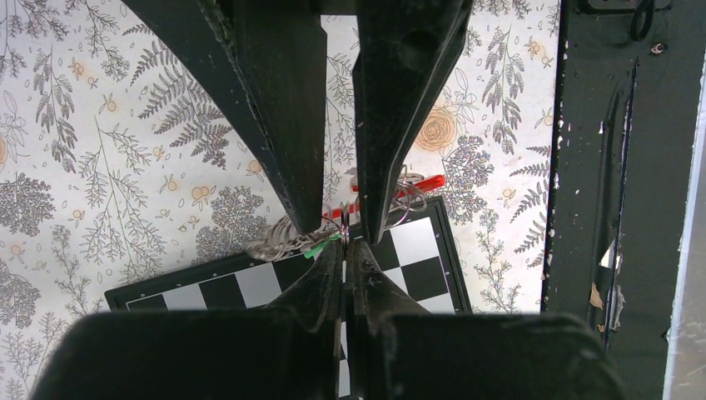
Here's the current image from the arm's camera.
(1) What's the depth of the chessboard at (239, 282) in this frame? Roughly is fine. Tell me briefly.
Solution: 32 centimetres.
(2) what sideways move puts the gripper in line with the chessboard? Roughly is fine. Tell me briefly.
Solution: Something like 10 centimetres left.
